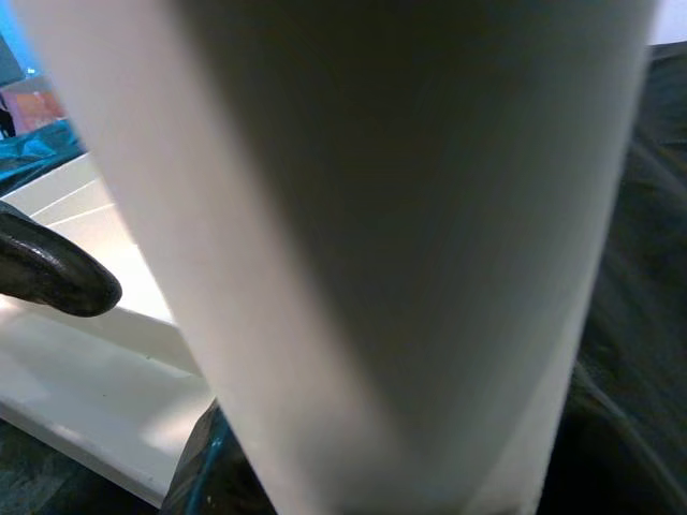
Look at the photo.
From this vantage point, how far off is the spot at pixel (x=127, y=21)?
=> I'd estimate 46 millimeters.
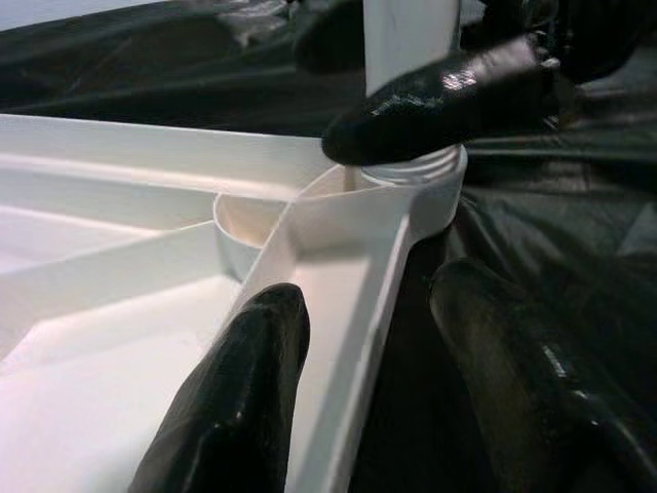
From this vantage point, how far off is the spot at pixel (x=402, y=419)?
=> I'd estimate 140 millimeters.
